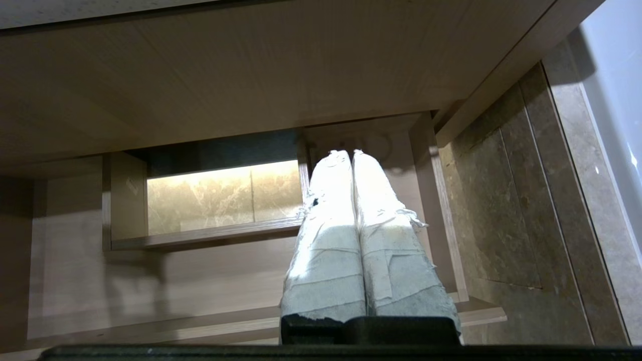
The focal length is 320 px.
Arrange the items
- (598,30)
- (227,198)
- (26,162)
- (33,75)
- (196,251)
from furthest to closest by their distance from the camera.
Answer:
1. (227,198)
2. (196,251)
3. (26,162)
4. (598,30)
5. (33,75)

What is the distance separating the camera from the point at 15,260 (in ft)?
2.337

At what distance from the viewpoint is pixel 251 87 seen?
42.1 cm

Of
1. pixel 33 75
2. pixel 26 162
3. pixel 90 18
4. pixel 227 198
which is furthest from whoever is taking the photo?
pixel 227 198

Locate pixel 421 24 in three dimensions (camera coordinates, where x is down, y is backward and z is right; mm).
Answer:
(-161, -333, 103)

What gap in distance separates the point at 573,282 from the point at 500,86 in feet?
1.054

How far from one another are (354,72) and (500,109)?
33.7cm

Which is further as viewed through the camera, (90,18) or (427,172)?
(427,172)

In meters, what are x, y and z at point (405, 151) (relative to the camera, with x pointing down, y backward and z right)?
(-0.070, -0.781, 0.202)

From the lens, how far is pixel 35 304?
72.8 centimetres

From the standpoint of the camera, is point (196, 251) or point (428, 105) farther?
point (196, 251)

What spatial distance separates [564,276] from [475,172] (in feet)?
0.941

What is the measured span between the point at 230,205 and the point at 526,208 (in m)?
0.721

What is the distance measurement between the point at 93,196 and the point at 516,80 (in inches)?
36.13

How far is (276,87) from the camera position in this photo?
43.1cm

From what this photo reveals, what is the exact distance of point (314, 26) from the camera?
0.314 metres

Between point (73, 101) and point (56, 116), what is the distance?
0.192 ft

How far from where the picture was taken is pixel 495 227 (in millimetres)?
676

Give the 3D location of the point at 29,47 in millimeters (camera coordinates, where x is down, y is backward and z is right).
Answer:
(-118, -285, -257)

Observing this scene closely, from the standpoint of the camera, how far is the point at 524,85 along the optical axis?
523 mm

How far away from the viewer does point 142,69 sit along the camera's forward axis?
0.346m

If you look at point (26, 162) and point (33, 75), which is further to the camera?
point (26, 162)

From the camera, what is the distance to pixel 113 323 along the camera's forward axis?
72.2 centimetres
